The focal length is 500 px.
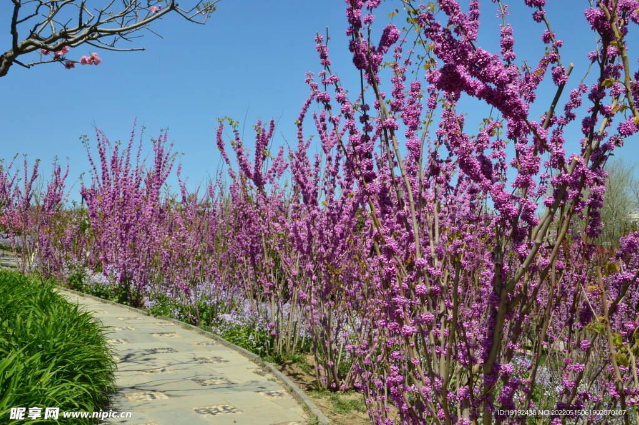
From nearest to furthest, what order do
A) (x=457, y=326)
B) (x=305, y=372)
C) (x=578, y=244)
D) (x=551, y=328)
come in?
(x=457, y=326)
(x=578, y=244)
(x=551, y=328)
(x=305, y=372)

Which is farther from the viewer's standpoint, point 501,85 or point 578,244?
point 578,244

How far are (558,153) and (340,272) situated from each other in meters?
4.27

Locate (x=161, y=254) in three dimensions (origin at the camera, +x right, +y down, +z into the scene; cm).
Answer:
(-355, 95, 1123)

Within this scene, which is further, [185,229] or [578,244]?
[185,229]

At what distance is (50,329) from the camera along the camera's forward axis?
569 centimetres

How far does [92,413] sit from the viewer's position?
15.9 feet

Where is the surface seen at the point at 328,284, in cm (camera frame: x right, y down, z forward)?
(12, 95, 660)

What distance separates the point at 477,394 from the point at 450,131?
2216 millimetres

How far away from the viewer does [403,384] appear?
3971 millimetres

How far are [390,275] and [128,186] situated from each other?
39.0 ft

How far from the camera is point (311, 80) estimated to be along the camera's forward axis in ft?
13.9

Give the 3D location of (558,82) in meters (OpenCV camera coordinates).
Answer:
(1.42, -0.77, 2.97)

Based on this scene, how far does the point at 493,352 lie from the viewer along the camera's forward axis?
2.83 metres

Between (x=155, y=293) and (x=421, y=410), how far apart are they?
9433mm

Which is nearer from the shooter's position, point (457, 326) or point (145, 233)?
point (457, 326)

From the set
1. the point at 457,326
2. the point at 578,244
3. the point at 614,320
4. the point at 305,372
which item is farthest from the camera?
the point at 305,372

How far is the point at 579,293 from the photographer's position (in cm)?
353

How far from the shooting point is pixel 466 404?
314 cm

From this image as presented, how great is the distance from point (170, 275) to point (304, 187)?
5.66 meters

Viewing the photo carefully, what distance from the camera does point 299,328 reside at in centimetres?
820

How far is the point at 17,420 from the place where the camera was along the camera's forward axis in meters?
3.86

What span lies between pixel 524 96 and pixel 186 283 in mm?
8238
